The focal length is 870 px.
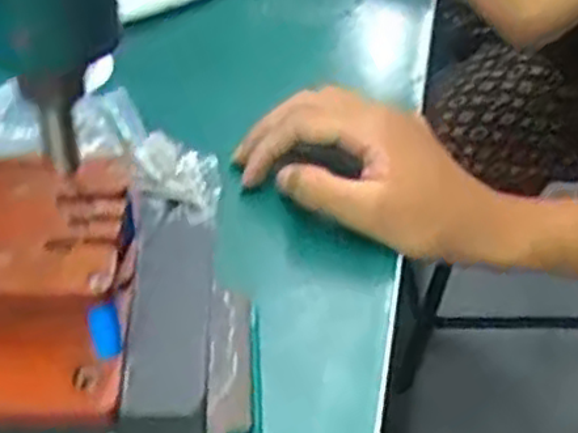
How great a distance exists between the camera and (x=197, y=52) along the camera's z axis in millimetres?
617

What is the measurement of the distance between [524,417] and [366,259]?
3.040ft

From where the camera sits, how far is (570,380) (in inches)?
50.93

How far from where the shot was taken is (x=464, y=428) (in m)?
1.26

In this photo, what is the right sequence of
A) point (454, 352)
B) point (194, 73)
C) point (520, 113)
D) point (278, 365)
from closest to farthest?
point (278, 365) → point (194, 73) → point (520, 113) → point (454, 352)

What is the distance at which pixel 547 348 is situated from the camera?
129.1cm

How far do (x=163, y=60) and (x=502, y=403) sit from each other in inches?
34.46

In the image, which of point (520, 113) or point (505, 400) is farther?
point (505, 400)

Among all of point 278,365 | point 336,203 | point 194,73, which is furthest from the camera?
point 194,73

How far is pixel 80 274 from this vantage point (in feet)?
0.90

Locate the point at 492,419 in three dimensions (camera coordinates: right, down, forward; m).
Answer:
(0.292, 0.293, 1.272)

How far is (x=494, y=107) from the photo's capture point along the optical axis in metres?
0.90

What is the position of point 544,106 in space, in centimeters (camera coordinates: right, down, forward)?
(26.0, -11.2, 91.0)

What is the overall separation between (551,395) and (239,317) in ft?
3.33

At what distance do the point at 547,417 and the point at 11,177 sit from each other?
1122 millimetres

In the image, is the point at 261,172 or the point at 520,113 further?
the point at 520,113

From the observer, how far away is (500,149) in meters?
0.90

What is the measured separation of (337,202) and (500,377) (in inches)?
36.33

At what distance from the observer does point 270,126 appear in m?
0.46

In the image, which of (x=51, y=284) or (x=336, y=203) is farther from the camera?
(x=336, y=203)

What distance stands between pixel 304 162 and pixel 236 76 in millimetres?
237

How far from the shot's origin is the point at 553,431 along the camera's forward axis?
1.28 metres

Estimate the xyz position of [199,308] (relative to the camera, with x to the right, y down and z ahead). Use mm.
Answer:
(-36, 37, 351)
